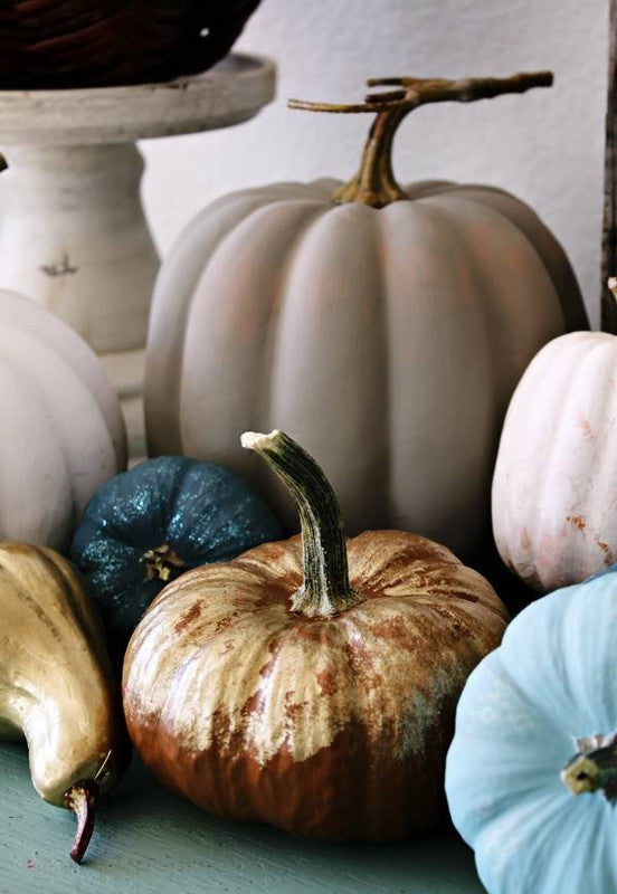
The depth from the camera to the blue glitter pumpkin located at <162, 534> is 83.3 centimetres.
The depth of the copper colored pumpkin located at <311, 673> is 70.2 centimetres.
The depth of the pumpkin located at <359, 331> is 85.8 centimetres.
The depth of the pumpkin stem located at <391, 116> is 89.9 centimetres.
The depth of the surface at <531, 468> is 82.1 centimetres.
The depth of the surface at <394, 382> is 86.5 centimetres.
